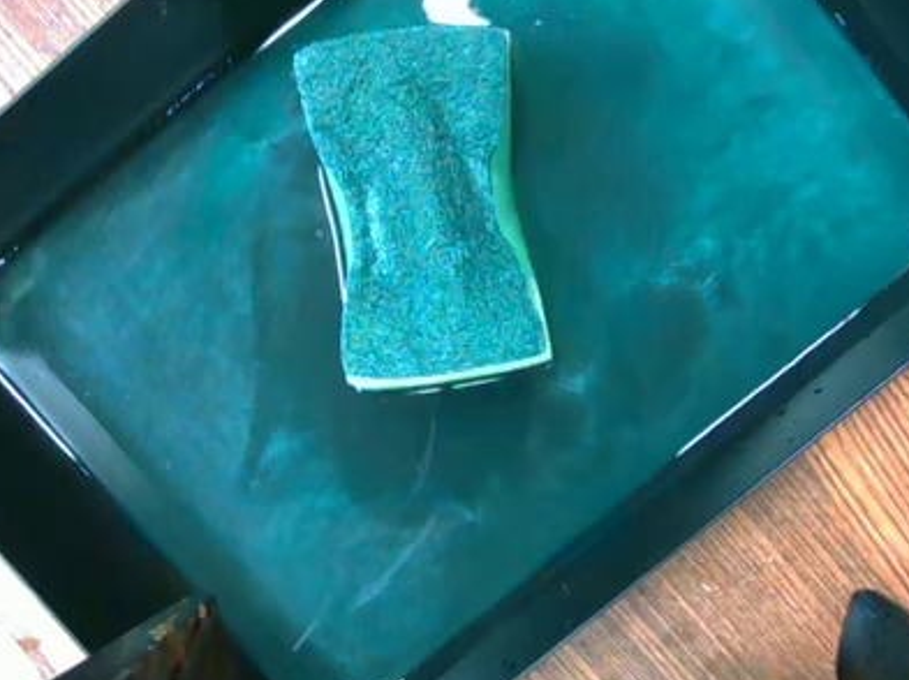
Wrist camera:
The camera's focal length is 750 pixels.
end effector approach distance the black tray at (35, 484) (millimetres) = 108
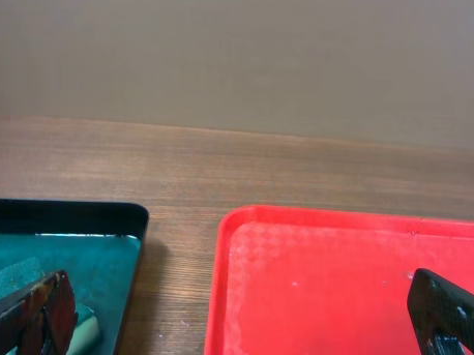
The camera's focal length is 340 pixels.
end effector approach distance the narrow black tray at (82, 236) (millimetres) = 206
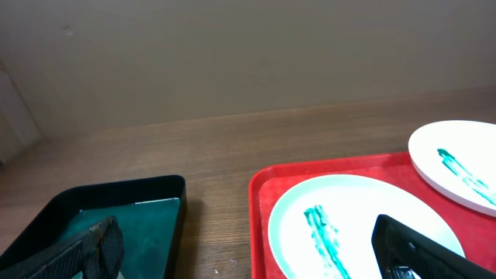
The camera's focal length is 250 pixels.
end effector approach distance the narrow black tray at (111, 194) (millimetres) = 211
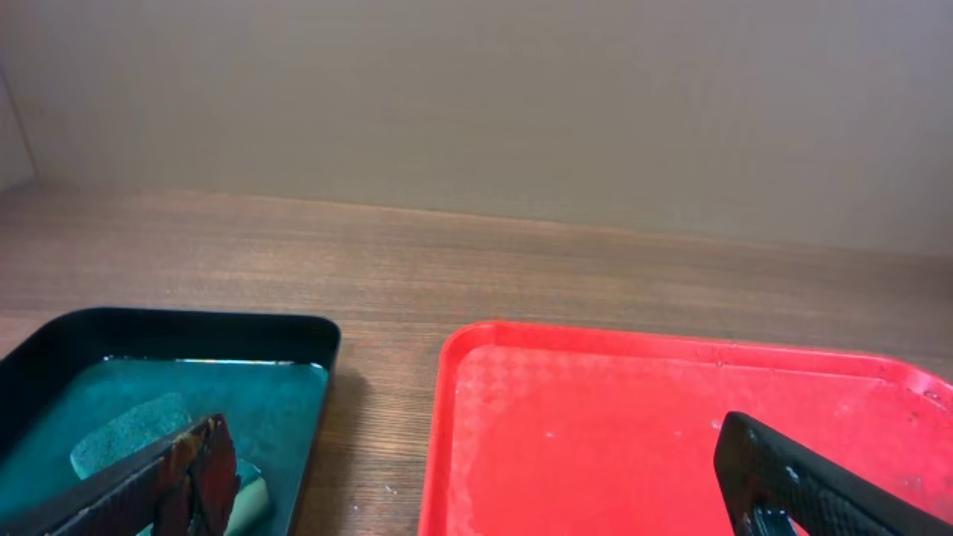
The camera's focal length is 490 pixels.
end effector approach distance the black tray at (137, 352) (millimetres) = 206
